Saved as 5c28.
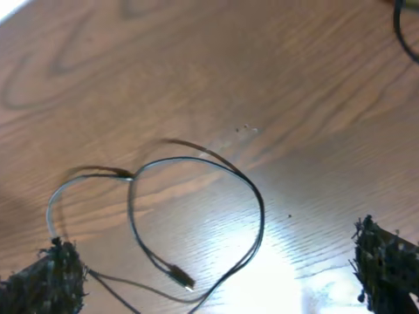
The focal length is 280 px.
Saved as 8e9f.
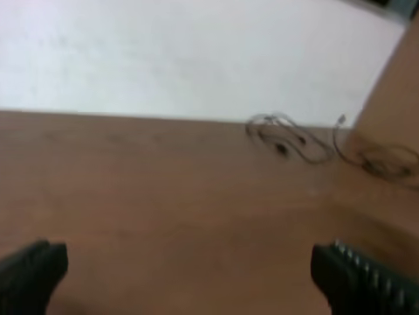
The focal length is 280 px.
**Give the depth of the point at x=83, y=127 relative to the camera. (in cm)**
53.9

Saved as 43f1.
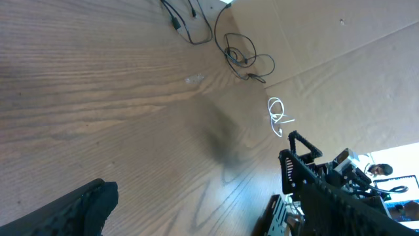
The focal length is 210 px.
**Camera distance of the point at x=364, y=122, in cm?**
82.3

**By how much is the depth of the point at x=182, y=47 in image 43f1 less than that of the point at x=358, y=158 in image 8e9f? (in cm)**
25.9

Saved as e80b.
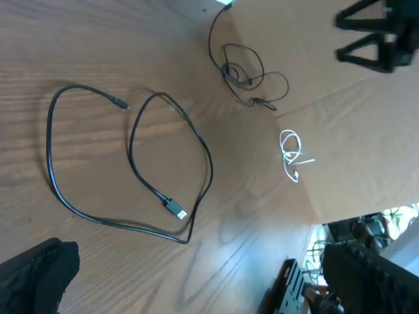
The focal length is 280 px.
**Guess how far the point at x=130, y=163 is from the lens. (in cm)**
39.3

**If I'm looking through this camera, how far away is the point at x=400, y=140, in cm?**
82.6

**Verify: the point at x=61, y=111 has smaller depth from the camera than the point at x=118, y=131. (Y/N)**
Y

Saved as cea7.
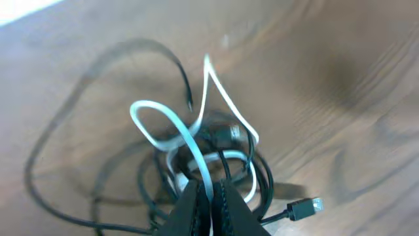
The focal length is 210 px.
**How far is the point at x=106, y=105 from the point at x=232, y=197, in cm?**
26.9

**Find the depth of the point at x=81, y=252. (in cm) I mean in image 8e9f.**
30.7

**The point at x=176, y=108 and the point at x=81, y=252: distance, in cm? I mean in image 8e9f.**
44.8

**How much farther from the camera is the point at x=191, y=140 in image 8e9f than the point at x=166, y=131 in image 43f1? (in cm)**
20.7

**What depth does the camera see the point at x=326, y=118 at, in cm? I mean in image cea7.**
26.4

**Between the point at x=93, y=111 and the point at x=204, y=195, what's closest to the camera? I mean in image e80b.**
point at x=93, y=111

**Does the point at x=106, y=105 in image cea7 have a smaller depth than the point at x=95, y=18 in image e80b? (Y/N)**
Y

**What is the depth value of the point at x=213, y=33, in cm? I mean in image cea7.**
33.9

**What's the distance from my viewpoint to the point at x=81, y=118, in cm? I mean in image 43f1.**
29.1

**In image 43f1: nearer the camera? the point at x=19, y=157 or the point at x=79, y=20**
point at x=19, y=157

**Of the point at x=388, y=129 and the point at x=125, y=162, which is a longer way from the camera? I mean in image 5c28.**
point at x=125, y=162

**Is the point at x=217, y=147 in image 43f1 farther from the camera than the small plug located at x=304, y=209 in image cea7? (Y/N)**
Y

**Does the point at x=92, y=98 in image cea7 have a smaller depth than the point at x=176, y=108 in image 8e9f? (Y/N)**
Y

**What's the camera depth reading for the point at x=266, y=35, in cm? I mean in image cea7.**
33.0

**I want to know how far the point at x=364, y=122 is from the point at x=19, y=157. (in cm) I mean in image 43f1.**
100.1

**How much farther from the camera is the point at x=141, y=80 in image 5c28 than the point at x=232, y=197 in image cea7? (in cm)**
30.8

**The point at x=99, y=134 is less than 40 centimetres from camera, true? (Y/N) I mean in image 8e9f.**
N

